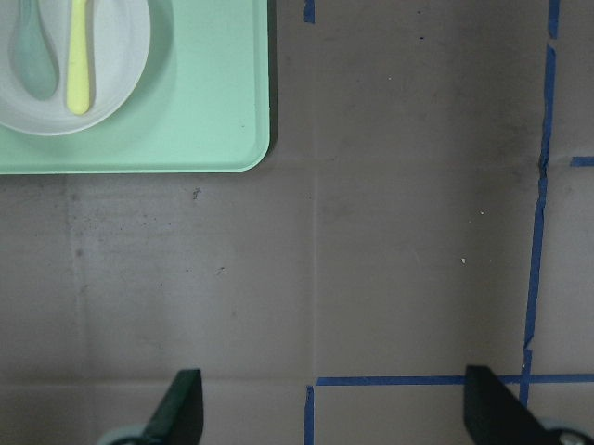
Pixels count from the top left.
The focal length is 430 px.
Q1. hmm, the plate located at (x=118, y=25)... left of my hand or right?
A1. To bring the tool in line with the plate located at (x=118, y=25), nudge it left.

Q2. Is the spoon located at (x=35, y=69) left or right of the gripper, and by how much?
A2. Compared with the fingertips, the spoon located at (x=35, y=69) sits off to the side by 26.7 centimetres left.

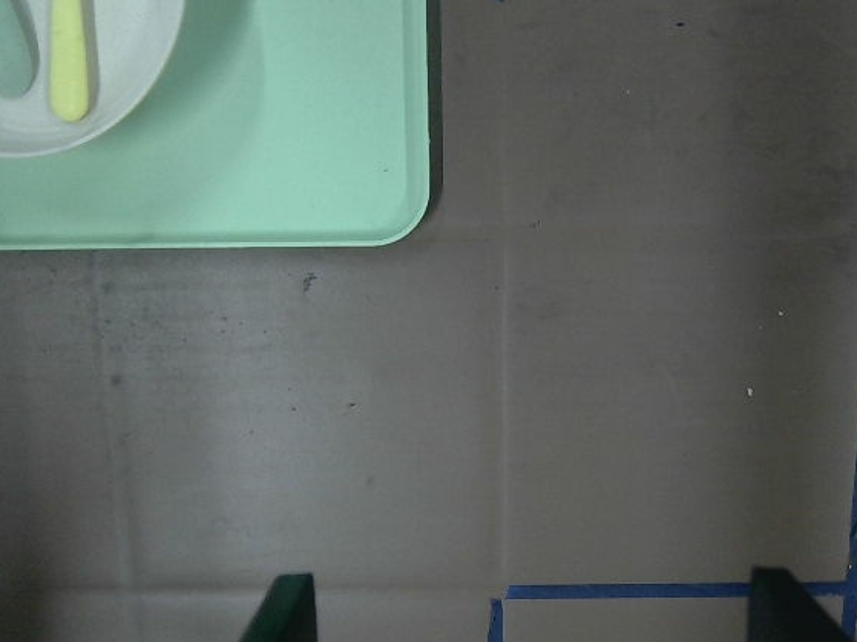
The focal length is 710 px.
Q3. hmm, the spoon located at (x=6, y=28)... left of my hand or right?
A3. To bring the tool in line with the spoon located at (x=6, y=28), nudge it left.

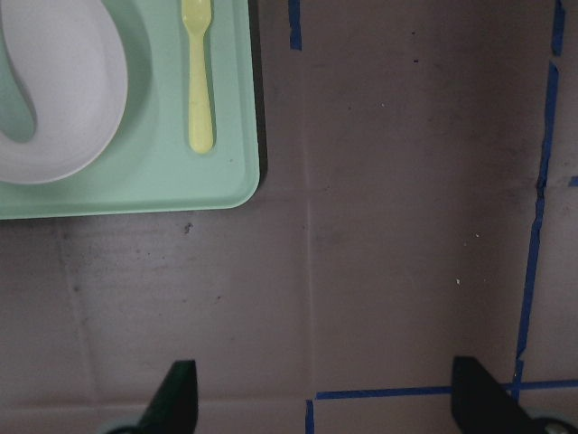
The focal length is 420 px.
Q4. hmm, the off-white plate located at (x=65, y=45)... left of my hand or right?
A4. To bring the tool in line with the off-white plate, nudge it left.

